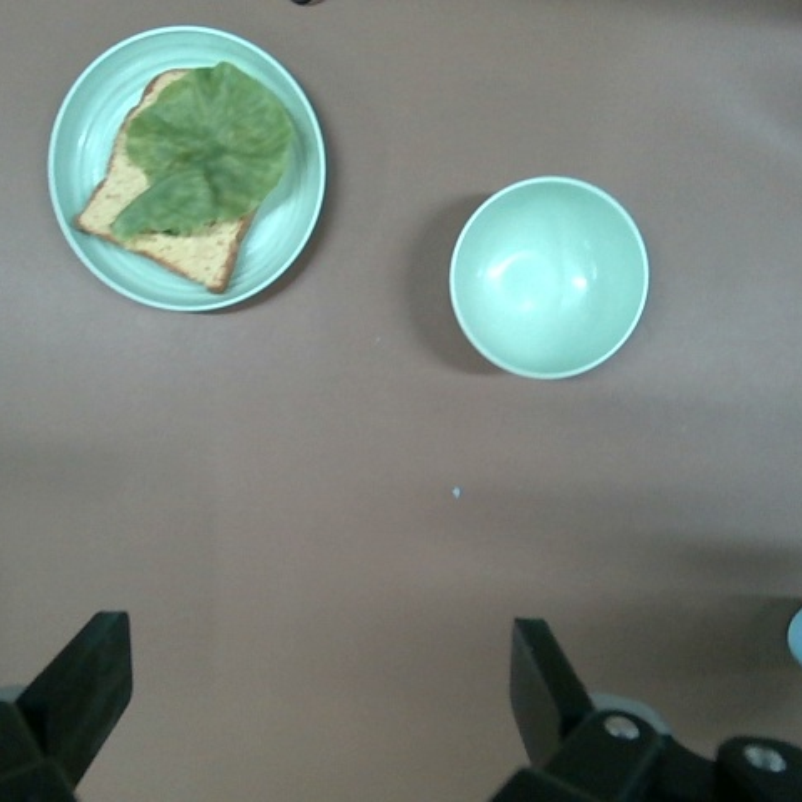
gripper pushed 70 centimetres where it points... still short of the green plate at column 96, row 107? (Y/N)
N
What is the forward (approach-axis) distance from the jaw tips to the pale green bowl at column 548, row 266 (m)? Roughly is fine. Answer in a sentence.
The forward offset of the pale green bowl at column 548, row 266 from the gripper's fingertips along the approach axis is 0.33 metres.
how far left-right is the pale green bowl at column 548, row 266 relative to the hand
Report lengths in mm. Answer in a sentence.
The lateral offset of the pale green bowl at column 548, row 266 from the gripper fingertips is 147 millimetres right.
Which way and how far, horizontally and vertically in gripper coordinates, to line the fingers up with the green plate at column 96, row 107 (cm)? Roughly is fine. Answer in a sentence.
The alignment correction needed for the green plate at column 96, row 107 in the tool frame is 18 centimetres left and 25 centimetres up.
